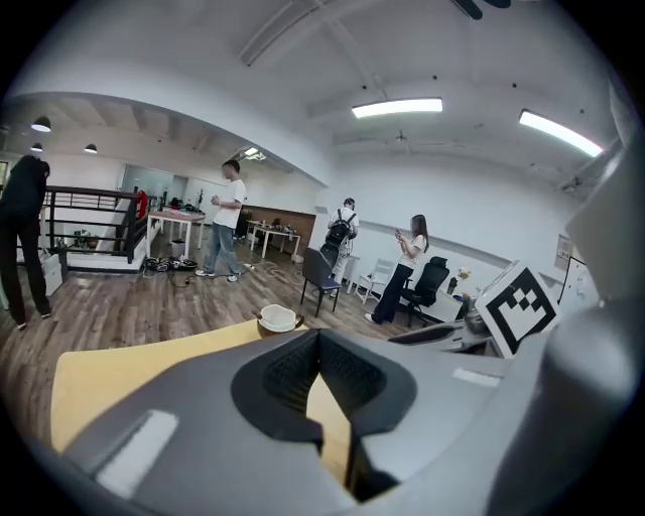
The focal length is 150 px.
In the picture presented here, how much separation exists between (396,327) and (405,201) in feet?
7.819

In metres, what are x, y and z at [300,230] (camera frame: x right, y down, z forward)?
(-0.618, -0.818, 4.829)

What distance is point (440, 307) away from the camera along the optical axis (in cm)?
231.0

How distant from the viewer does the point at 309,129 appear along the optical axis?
272.5 cm

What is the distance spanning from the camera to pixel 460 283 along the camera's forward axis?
2.116 metres

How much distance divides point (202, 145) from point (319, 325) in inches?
279.44

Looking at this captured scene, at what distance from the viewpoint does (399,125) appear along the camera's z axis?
2.148 meters

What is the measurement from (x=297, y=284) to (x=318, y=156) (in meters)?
2.894

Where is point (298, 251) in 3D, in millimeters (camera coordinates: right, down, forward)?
(-685, -134, 4872)

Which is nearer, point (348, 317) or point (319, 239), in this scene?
point (348, 317)

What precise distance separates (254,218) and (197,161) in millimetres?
3368

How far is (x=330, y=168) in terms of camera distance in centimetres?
353.0

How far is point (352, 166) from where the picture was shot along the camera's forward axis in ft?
11.292

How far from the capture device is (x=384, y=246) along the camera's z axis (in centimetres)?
311.6

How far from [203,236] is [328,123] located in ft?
16.023

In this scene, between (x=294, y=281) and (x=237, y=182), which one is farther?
(x=294, y=281)

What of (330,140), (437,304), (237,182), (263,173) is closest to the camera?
(237,182)

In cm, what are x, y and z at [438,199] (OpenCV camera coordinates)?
(226.5, -107.9, 236.3)

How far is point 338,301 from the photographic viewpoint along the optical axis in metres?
2.479

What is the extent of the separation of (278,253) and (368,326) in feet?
12.434

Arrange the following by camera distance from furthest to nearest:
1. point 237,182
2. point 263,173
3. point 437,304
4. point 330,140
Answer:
point 263,173 > point 330,140 > point 437,304 > point 237,182

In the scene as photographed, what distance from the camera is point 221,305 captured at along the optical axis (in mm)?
1494

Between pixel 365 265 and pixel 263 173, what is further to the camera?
pixel 263 173
